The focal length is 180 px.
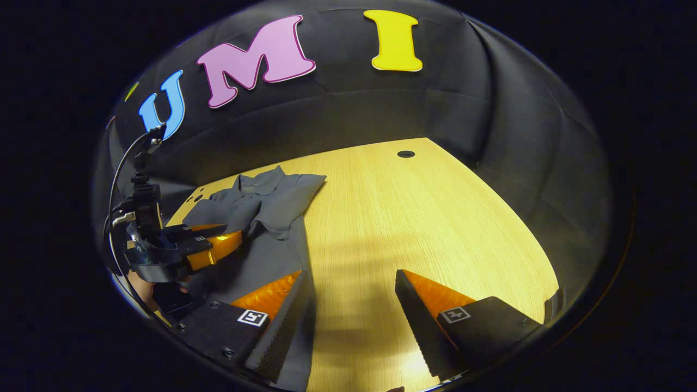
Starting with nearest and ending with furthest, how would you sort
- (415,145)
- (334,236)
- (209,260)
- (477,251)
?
(209,260), (477,251), (334,236), (415,145)

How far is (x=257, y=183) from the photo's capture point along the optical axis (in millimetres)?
520

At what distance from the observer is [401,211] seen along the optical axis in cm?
31.3

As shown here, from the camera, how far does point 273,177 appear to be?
1.697 ft

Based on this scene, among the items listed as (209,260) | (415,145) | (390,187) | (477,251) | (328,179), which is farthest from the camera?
(415,145)

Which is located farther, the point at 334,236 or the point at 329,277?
the point at 334,236

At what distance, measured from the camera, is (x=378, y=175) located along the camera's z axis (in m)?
0.43

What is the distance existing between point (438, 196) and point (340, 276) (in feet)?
0.83

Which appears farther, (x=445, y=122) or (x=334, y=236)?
(x=445, y=122)

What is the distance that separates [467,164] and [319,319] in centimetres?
74.1

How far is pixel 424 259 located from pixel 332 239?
153mm

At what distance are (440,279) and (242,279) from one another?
1.034 ft

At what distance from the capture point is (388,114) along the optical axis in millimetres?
510

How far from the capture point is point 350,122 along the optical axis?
52.5cm

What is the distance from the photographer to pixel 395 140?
0.61 m

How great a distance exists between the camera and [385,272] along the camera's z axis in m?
0.22

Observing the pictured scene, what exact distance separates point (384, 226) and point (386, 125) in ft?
1.43

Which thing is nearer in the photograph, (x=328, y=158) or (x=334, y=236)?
(x=334, y=236)

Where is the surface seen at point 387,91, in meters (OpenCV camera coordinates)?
(0.118, -0.382, 0.435)

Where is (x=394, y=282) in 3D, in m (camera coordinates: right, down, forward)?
(0.059, 0.122, 0.201)

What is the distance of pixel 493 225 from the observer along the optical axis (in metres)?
0.23

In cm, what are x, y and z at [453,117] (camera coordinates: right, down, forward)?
(37.9, -34.3, 48.4)

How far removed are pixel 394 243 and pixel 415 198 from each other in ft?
0.41
